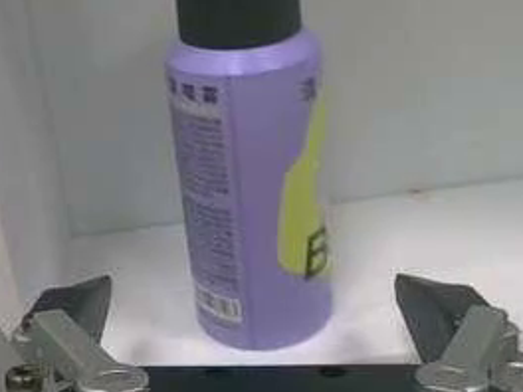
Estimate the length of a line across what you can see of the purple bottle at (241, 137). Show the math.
True span ≈ 4.2 cm
Opposite edges: (175, 142), (324, 131)
Span in the image = sqrt((324 - 175)^2 + (142 - 131)^2) = 149 px
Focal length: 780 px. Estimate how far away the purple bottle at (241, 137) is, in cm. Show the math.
Depth = focal length * true span / span in the image = 780 * 4.2 / 149 = 22.0 cm
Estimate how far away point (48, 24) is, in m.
0.28
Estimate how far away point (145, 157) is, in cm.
30.1
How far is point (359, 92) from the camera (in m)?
0.30
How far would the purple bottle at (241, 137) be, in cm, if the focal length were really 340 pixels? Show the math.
Depth = focal length * true span / span in the image = 340 * 4.2 / 149 = 9.6 cm
